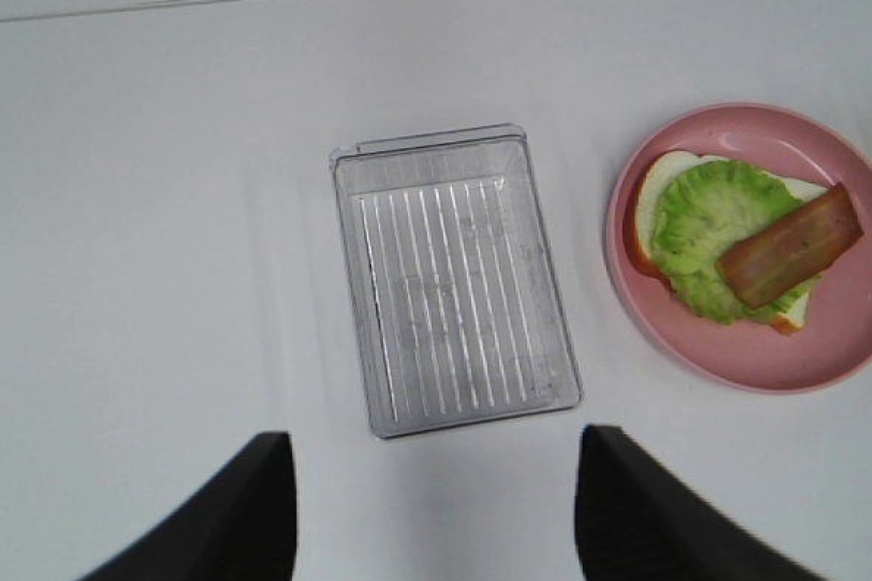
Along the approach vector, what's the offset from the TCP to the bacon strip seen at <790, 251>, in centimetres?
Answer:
I'd say 36.0 cm.
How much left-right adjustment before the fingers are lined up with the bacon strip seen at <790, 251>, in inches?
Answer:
Approximately 9.6 in to the right.
